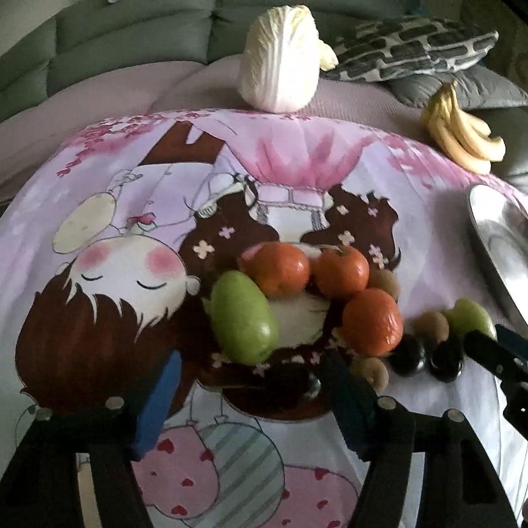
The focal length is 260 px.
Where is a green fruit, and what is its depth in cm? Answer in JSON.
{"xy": [245, 328], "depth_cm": 13.3}
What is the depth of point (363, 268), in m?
0.153
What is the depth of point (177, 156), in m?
0.238
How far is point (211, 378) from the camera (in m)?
0.145
